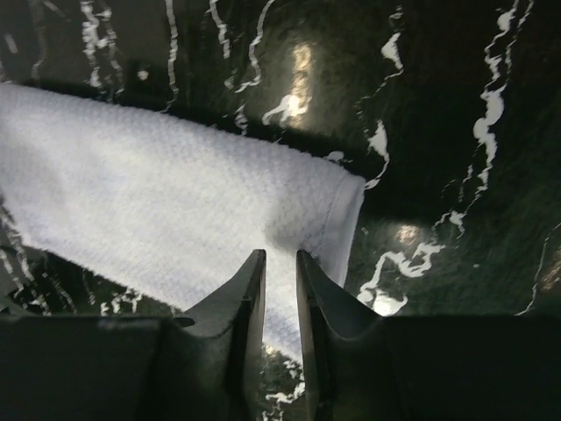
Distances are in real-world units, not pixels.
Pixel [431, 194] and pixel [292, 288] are 8cm apart.
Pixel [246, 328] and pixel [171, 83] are 14cm apart.
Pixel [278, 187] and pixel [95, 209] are 14cm apart.
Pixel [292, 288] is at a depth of 18cm.
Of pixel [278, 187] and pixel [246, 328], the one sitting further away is pixel [278, 187].
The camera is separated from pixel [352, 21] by 13cm.
